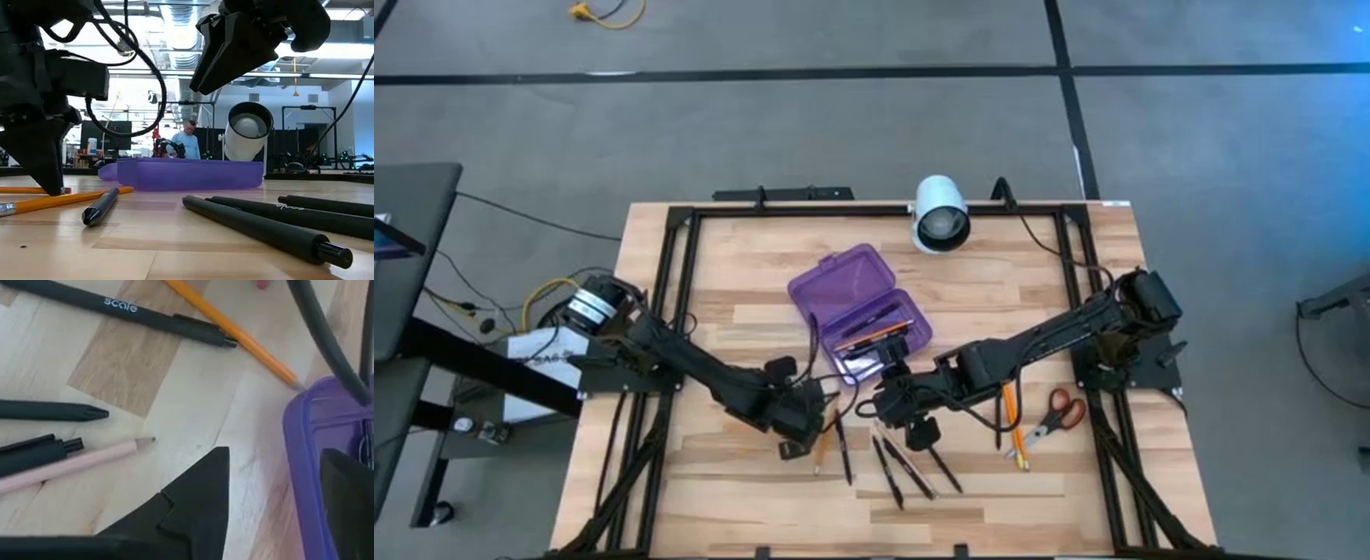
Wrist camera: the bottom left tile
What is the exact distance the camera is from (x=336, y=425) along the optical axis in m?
0.243

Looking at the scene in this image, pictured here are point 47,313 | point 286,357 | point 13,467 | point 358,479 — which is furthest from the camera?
point 286,357

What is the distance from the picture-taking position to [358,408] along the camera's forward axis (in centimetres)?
24.7

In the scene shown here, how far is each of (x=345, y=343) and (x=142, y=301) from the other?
0.487ft

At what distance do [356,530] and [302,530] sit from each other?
5.90 inches

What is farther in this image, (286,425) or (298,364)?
(298,364)

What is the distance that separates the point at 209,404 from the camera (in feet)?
0.748

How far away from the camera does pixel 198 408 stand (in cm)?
22.6

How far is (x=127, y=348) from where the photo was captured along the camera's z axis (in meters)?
0.222

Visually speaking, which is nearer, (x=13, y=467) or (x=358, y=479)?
(x=358, y=479)

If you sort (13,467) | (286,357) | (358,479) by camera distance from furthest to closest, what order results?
(286,357), (13,467), (358,479)

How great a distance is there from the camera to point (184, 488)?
0.078 m

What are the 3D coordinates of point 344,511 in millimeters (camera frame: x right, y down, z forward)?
(37, 22, 83)

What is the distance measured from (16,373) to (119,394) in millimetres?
53

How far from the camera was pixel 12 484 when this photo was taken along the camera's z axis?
195 mm

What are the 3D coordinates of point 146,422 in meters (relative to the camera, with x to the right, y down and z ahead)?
(-0.023, 0.001, 0.218)

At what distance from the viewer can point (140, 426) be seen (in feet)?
0.713

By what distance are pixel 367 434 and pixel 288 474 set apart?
0.218 ft

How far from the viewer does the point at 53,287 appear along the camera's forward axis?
210 millimetres

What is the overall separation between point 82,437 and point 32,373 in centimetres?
4.3

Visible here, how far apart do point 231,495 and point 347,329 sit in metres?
0.151

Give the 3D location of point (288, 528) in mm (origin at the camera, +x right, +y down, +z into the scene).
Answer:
(64, 68, 228)

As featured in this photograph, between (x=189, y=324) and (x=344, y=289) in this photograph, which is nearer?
(x=189, y=324)
